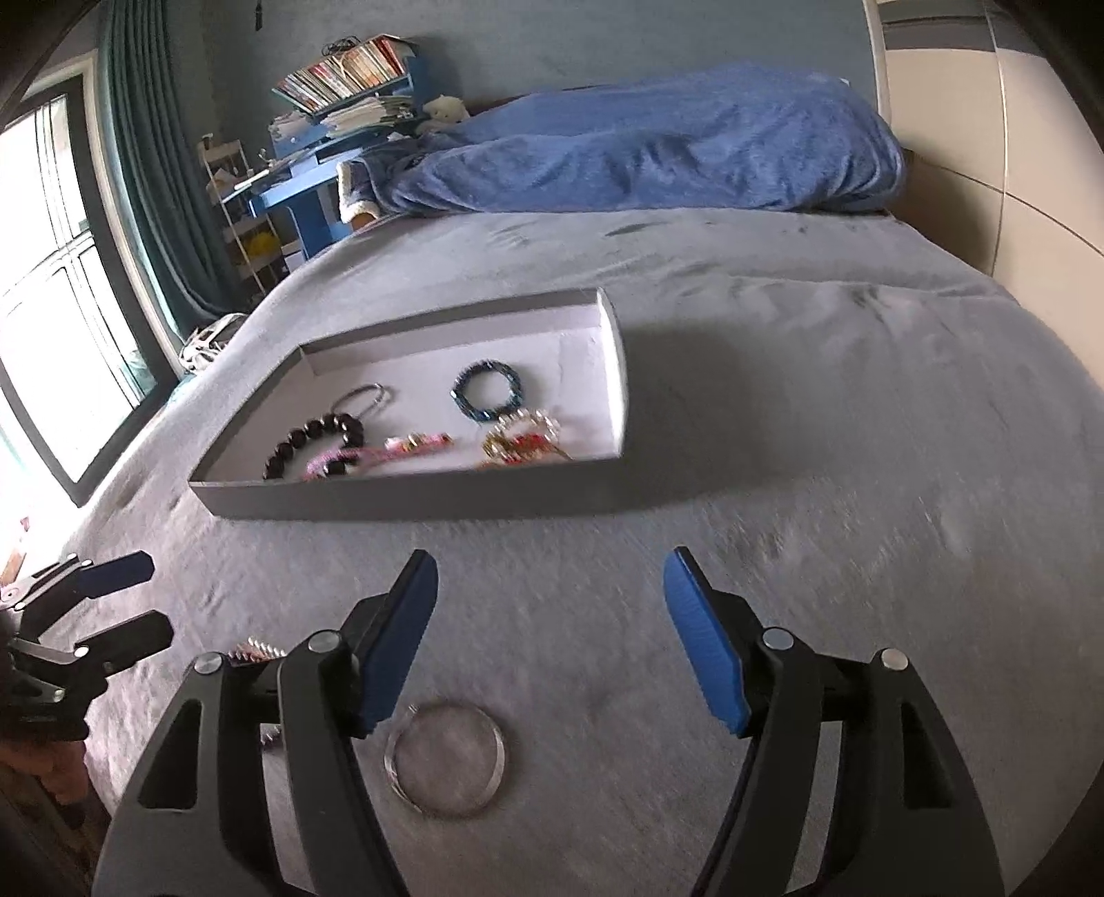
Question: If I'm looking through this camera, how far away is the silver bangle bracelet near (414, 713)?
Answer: Roughly 136 millimetres.

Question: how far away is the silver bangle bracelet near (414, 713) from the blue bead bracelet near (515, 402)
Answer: ~186 millimetres

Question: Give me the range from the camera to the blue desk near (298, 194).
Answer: Its depth is about 1232 millimetres.

